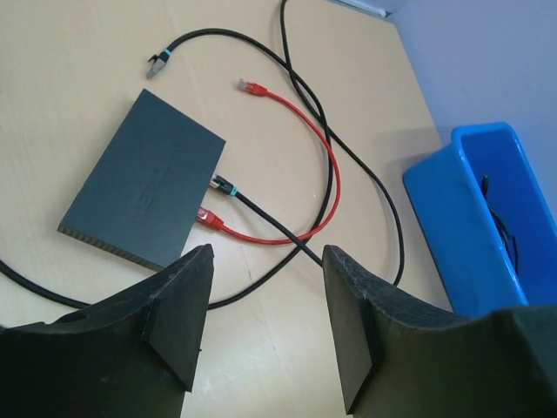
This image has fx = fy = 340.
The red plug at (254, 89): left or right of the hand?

Left.

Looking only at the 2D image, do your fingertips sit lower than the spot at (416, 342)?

No.

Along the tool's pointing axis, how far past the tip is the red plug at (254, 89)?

33.2 centimeters.

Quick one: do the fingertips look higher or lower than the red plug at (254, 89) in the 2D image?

Lower.

